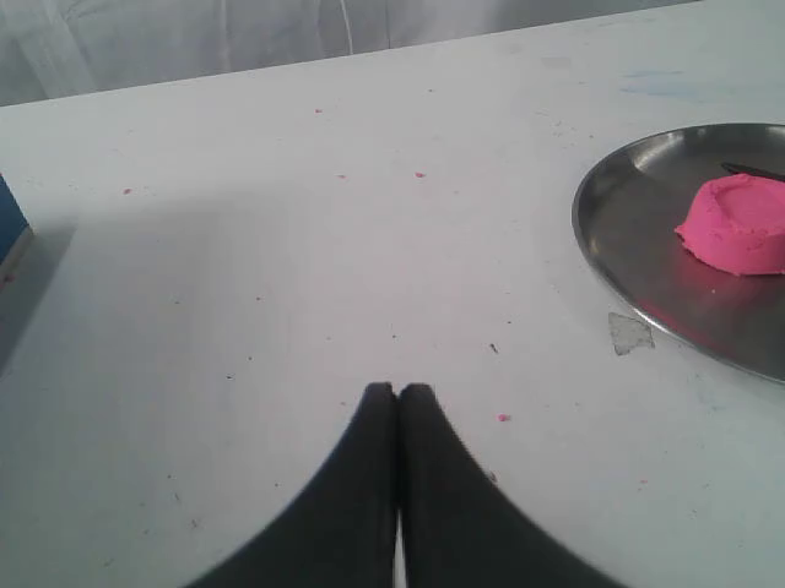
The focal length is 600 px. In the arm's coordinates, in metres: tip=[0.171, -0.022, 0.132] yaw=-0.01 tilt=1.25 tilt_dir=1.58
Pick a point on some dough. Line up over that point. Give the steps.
Dough: pixel (736, 223)
Spot straight below the gripper: below the image
Offset right in the image ≈ 0.182 m
Offset up in the image ≈ 0.202 m
Image right, in the arm's axes = (cos(yaw), sin(yaw)) = (cos(-0.01), sin(-0.01)) = (1.000, -0.010)
Image up, in the arm's axes = (-sin(yaw), cos(yaw)) = (0.010, 1.000)
Move = offset right × image right + offset up × image up = 0.182 × (1.000, -0.010) + 0.202 × (0.010, 1.000) = (0.184, 0.200) m
Goal = tip + move = (0.171, -0.022) + (0.184, 0.200) = (0.355, 0.178) m
Length of the move = √(0.184² + 0.200²) = 0.272 m
Already lined up (within 0.02 m)? 0.272 ≥ 0.02, so no
